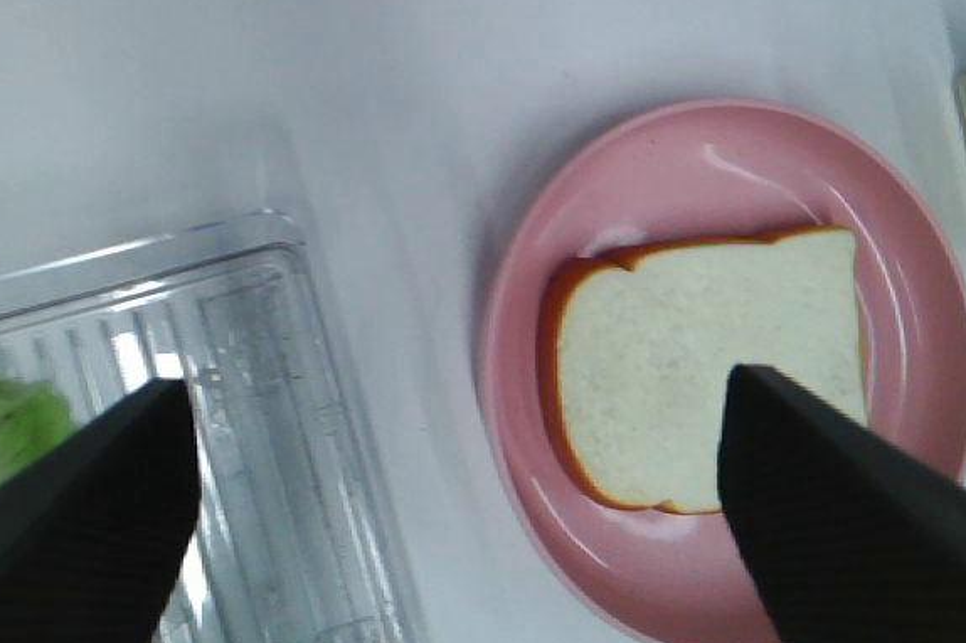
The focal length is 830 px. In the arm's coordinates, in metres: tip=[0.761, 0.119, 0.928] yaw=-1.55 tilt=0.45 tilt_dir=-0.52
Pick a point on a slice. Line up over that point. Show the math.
Slice: pixel (647, 327)
Where the gripper would land: (316, 301)
Gap right in the picture ≈ 0.122 m
Gap up in the picture ≈ -0.009 m
Picture right, in the arm's axes = (cos(yaw), sin(yaw)) = (cos(-1.55), sin(-1.55)) = (0.021, -1.000)
Picture up, in the arm's axes = (-sin(yaw), cos(yaw)) = (1.000, 0.021)
Move = gap right * picture right + gap up * picture up = 0.122 * (0.021, -1.000) + (-0.009) * (1.000, 0.021) = (-0.006, -0.122) m
Goal = tip + move = (0.761, 0.119) + (-0.006, -0.122) = (0.755, -0.003) m
Length of the move = sqrt((-0.006)^2 + (-0.122)^2) = 0.122 m
Already lined up (within 0.02 m)? 0.122 >= 0.02, so no
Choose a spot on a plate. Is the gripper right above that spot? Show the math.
Plate: pixel (717, 167)
Where the gripper would land: (316, 301)
Gap right in the picture ≈ 0.163 m
Gap up in the picture ≈ 0.055 m
Picture right, in the arm's axes = (cos(yaw), sin(yaw)) = (cos(-1.55), sin(-1.55)) = (0.021, -1.000)
Picture up, in the arm's axes = (-sin(yaw), cos(yaw)) = (1.000, 0.021)
Move = gap right * picture right + gap up * picture up = 0.163 * (0.021, -1.000) + 0.055 * (1.000, 0.021) = (0.058, -0.162) m
Goal = tip + move = (0.761, 0.119) + (0.058, -0.162) = (0.819, -0.043) m
Length of the move = sqrt(0.058^2 + (-0.162)^2) = 0.172 m
Lined up (within 0.02 m)? 0.172 >= 0.02, so no
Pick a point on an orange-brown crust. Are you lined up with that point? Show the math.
Orange-brown crust: pixel (571, 271)
Where the gripper would land: (316, 301)
Gap right in the picture ≈ 0.096 m
Gap up in the picture ≈ 0.012 m
Picture right, in the arm's axes = (cos(yaw), sin(yaw)) = (cos(-1.55), sin(-1.55)) = (0.021, -1.000)
Picture up, in the arm's axes = (-sin(yaw), cos(yaw)) = (1.000, 0.021)
Move = gap right * picture right + gap up * picture up = 0.096 * (0.021, -1.000) + 0.012 * (1.000, 0.021) = (0.014, -0.096) m
Goal = tip + move = (0.761, 0.119) + (0.014, -0.096) = (0.775, 0.023) m
Length of the move = sqrt(0.014^2 + (-0.096)^2) = 0.097 m
Lined up (within 0.02 m)? 0.097 >= 0.02, so no
